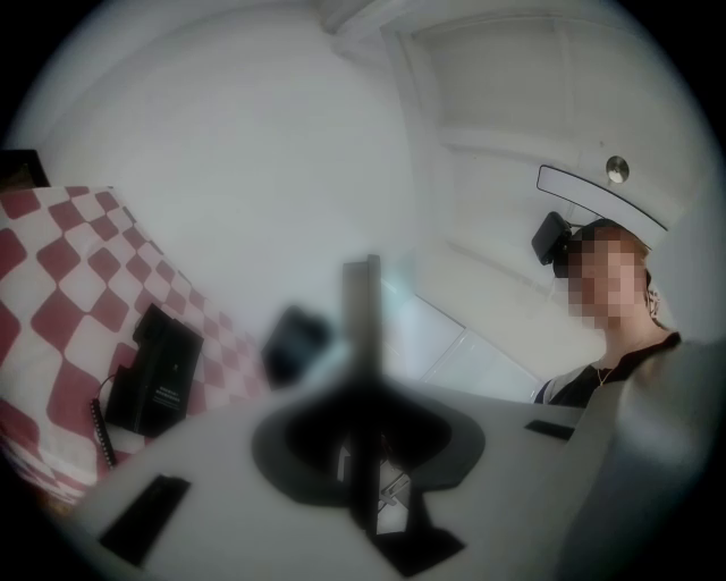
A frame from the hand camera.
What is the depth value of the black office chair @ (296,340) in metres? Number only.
1.09
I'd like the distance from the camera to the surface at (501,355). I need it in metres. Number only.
1.49
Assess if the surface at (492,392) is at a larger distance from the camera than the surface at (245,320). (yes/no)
yes
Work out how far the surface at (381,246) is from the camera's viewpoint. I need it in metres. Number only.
1.56
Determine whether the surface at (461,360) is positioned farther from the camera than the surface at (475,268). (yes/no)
no
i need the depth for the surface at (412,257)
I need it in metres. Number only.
1.87
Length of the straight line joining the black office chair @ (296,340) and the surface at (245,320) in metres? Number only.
0.44
